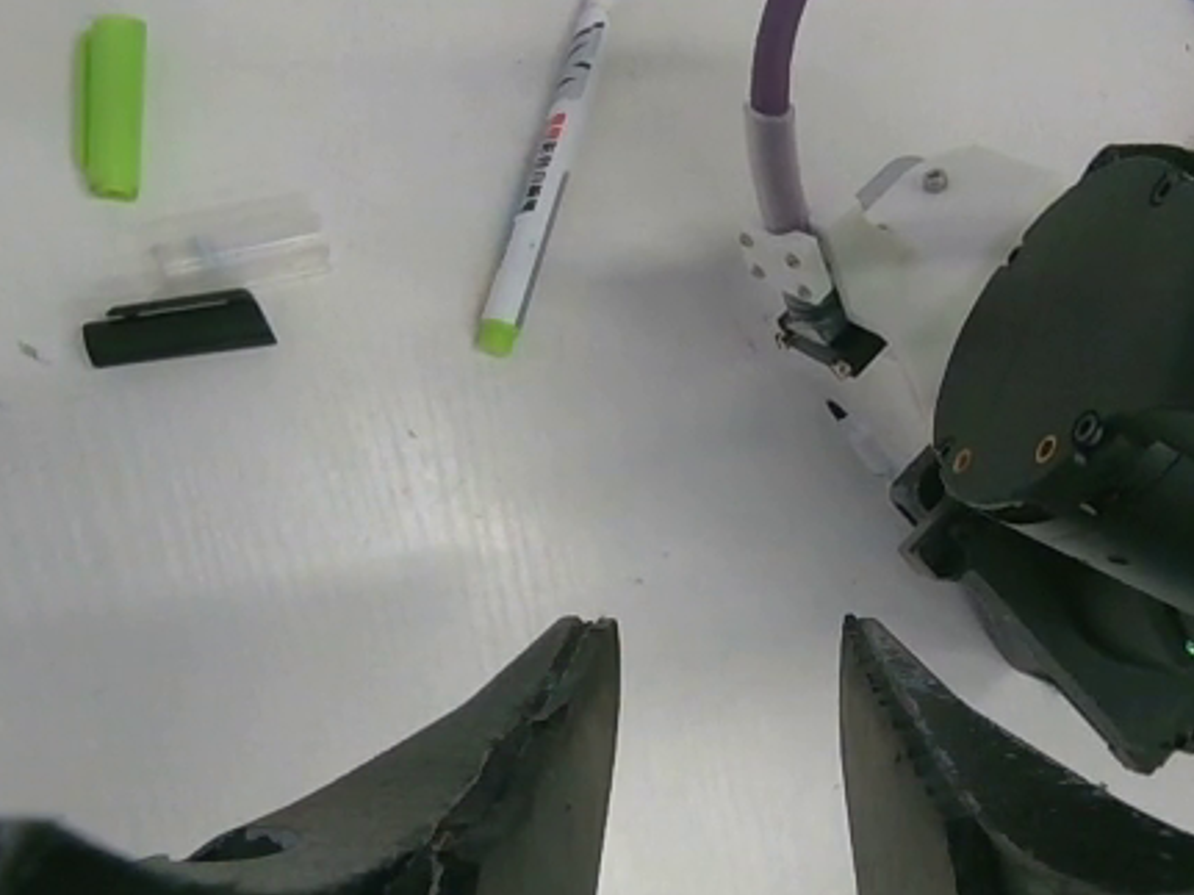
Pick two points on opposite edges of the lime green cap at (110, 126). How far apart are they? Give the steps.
Real span ~ 4.2 cm
Edge pixels: (108, 198), (115, 18)
Apparent span = sqrt((115 - 108)**2 + (198 - 18)**2) = 180 px
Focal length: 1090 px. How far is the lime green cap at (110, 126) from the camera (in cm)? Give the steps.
Distance = focal length * real span / apparent span = 1090 * 4.2 / 180 = 25.4 cm
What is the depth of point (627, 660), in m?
0.31
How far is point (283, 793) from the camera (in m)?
0.28
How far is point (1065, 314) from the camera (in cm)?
15.5
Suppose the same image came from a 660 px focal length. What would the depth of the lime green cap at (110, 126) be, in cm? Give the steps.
Distance = focal length * real span / apparent span = 660 * 4.2 / 180 = 15.4 cm
